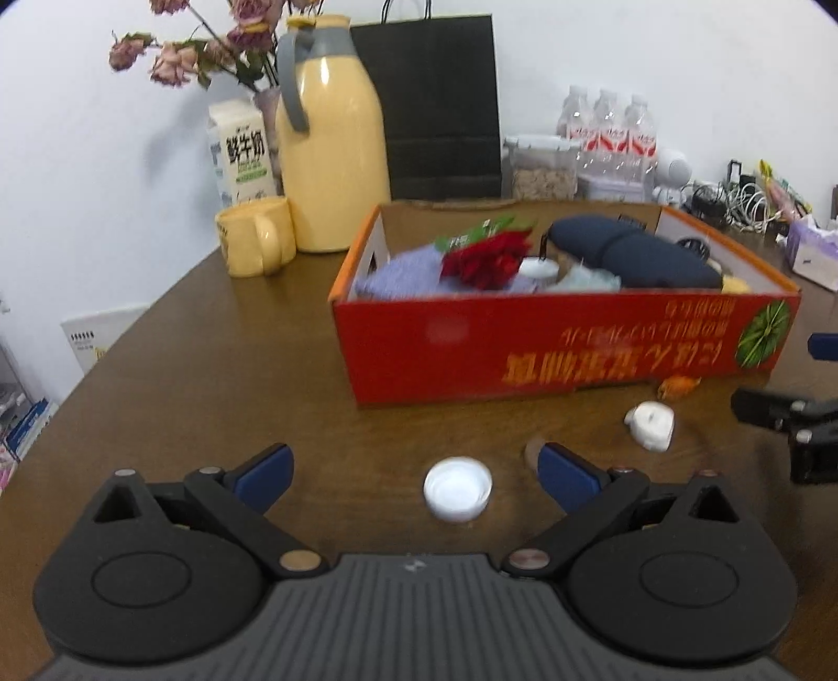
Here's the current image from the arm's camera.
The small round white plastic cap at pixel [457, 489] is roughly 1.2 inches across.
